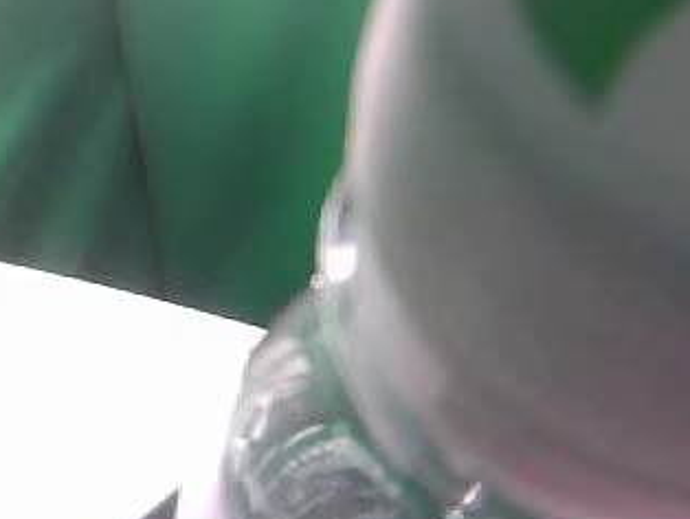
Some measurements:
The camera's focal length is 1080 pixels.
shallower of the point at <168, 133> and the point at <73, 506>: The point at <73, 506>.
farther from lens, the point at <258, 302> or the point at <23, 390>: The point at <258, 302>.
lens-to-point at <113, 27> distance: 63 centimeters.
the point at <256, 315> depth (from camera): 65 centimeters.
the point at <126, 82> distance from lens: 64 centimeters.
